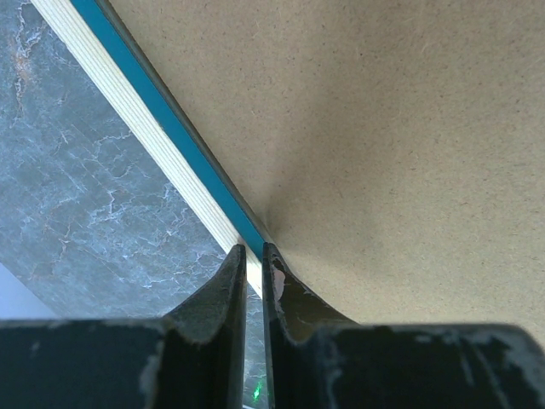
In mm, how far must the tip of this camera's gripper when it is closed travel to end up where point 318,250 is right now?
27

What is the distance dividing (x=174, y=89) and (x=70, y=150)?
92 millimetres

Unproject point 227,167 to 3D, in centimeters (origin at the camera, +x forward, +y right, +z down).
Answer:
(14.7, -1.8, -1.5)

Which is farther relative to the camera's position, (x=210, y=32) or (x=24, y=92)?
(x=24, y=92)

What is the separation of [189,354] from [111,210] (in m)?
0.193

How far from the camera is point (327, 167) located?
0.416ft

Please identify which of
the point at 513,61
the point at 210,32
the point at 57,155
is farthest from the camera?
the point at 57,155

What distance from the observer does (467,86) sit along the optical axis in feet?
0.302

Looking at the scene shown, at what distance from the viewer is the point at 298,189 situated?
13.9cm

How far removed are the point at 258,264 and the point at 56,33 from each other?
11.9 centimetres

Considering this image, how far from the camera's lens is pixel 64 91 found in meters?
0.161

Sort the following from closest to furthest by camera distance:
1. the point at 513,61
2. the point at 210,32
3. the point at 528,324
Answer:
the point at 513,61 < the point at 210,32 < the point at 528,324

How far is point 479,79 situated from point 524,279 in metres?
0.071

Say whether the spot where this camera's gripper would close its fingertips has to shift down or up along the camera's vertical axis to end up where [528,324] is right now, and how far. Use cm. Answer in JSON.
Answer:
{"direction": "down", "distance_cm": 2.4}

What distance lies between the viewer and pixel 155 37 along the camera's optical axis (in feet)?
0.392

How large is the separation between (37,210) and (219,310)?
0.234 m

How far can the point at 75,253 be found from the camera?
10.98 inches

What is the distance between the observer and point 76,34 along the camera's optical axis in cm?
12.7

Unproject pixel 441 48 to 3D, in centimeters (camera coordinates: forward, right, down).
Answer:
(8.9, 4.0, -3.7)

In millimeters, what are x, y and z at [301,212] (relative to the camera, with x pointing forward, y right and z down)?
(147, 11, 3)

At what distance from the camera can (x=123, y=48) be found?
4.90 inches

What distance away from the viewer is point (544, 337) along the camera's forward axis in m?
0.135

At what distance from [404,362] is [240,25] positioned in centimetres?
9.8

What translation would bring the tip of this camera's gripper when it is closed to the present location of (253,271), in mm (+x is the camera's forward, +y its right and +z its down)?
(15, -1, 11)

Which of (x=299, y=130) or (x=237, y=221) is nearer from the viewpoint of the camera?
(x=299, y=130)

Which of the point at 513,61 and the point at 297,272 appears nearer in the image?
the point at 513,61

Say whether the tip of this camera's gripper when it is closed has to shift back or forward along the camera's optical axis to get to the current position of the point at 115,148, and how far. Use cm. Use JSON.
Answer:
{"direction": "forward", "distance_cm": 2.4}
